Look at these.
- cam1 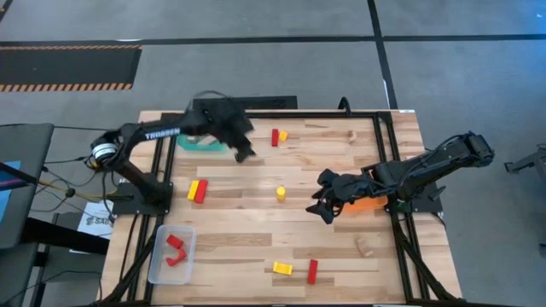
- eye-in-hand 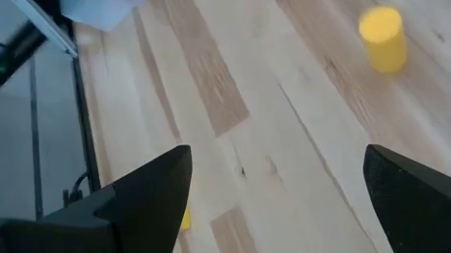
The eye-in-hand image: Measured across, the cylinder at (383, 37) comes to 0.031 meters.
